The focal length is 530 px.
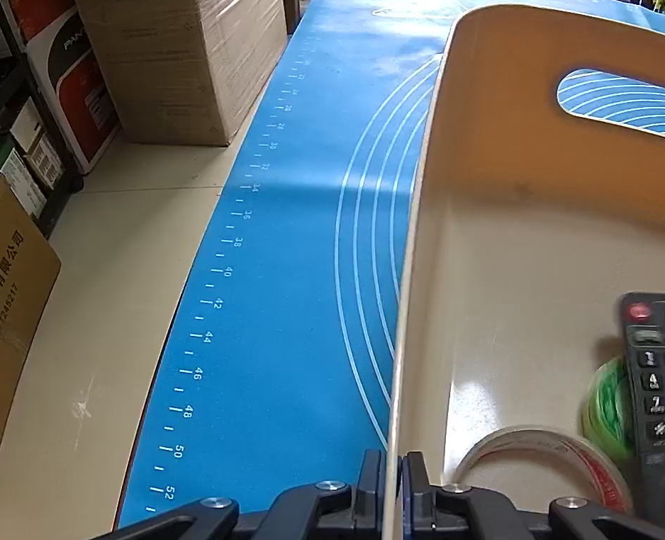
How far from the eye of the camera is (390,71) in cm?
37.1

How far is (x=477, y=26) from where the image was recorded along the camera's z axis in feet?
0.69

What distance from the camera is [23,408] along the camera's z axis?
713 millimetres

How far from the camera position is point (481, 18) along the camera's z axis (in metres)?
0.21

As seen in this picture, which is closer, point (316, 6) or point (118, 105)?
point (316, 6)

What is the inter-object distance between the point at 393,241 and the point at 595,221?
116 millimetres

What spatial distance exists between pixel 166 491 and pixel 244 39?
0.92m

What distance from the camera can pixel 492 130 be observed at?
26.1cm

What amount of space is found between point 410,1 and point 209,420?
39.8 centimetres

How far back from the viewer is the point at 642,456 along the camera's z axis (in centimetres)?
17.0

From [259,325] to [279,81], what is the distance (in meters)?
0.20

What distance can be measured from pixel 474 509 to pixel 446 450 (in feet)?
0.41

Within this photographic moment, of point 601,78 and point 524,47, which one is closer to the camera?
point 524,47

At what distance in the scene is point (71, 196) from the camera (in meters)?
0.97

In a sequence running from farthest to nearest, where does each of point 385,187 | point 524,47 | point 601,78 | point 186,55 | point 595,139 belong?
point 186,55 → point 601,78 → point 385,187 → point 595,139 → point 524,47

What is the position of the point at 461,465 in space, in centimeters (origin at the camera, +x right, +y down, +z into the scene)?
(5.1, 7.9, 19.9)

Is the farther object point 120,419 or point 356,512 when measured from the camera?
point 120,419

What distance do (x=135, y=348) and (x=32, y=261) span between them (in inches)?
9.32

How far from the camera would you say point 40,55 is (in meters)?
0.77

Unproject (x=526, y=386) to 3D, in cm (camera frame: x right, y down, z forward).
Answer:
(8.6, 5.1, 22.0)

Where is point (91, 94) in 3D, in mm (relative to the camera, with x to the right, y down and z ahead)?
(-479, -354, 931)

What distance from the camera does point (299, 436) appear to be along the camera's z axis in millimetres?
221

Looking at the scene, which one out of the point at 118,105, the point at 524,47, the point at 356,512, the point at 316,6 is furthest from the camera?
the point at 118,105
